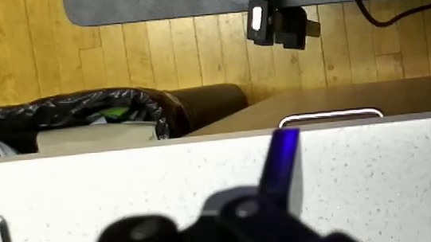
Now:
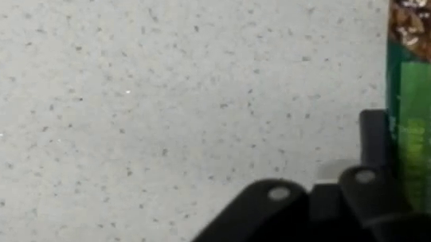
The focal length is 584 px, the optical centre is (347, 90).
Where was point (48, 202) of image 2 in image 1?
out of view
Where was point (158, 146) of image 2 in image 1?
out of view
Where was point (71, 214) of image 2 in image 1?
out of view
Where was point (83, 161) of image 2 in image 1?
out of view
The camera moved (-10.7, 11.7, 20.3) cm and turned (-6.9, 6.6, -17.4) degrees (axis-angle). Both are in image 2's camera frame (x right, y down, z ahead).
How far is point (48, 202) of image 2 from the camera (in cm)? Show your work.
In image 1: out of view, so can't triangulate
Depth ≈ 28.3 cm
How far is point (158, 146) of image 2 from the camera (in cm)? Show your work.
In image 1: out of view, so can't triangulate
Depth ≈ 27.6 cm
